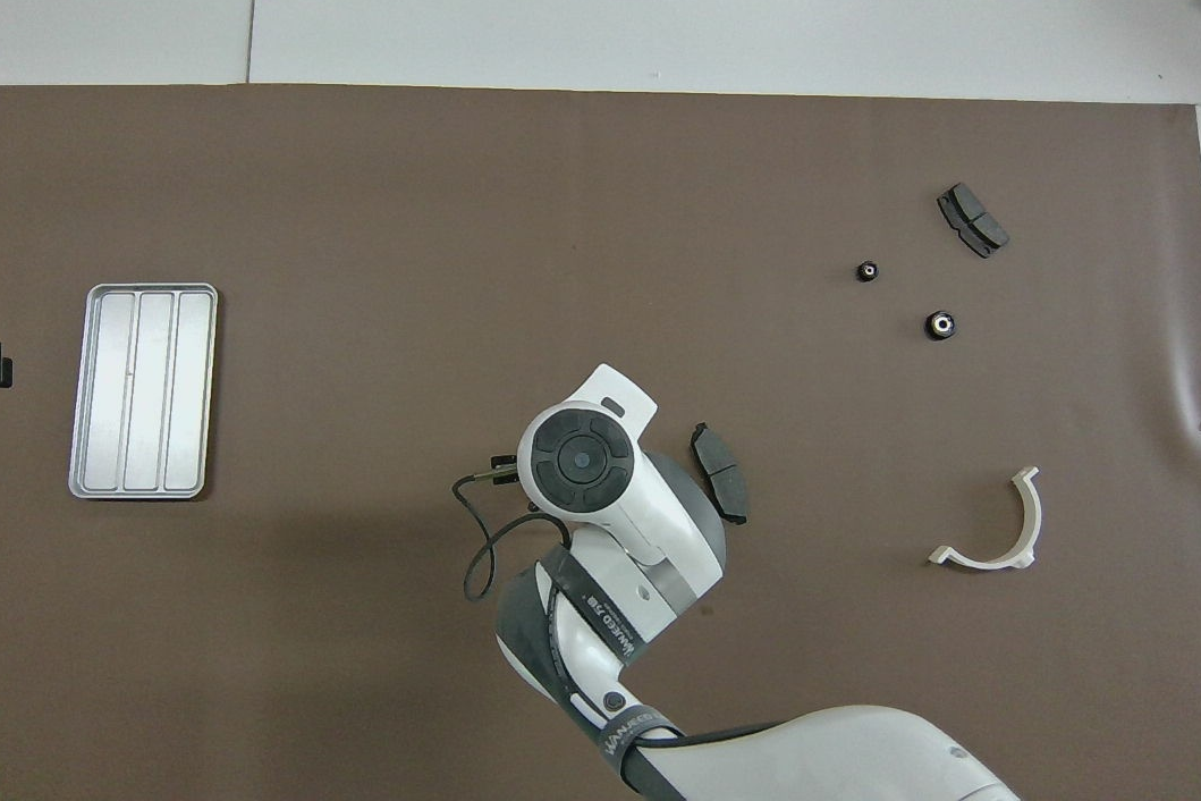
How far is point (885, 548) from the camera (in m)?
0.86
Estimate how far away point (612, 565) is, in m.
0.55
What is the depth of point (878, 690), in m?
0.84
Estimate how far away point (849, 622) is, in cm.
85.2
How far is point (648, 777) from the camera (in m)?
0.46
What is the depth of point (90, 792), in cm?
80.9
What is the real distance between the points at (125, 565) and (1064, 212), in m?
1.14
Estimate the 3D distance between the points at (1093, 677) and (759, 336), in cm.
51.9
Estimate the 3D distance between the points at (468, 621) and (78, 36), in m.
0.84
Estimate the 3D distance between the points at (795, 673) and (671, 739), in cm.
43.6
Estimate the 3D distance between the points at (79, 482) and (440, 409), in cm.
40.0
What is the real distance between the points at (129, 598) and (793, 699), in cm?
72.3
